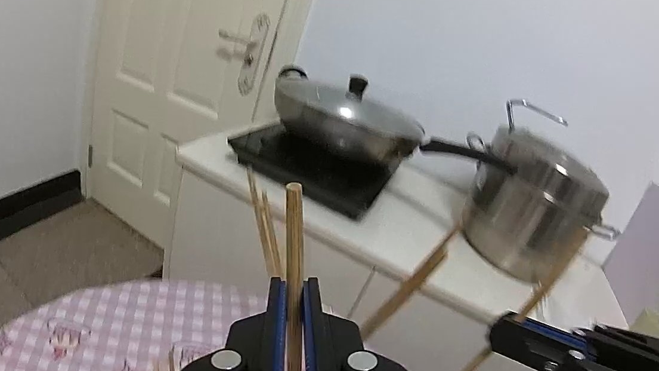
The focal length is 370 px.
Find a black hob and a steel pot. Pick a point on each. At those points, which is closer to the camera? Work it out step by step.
Black hob: at (343, 186), depth ≈ 62.7 cm
Steel pot: at (522, 220), depth ≈ 56.4 cm
Comparison: 56.4 < 62.7
Answer: steel pot
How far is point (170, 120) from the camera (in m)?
1.29
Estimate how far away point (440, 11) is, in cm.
79.6
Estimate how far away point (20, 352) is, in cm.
29.0
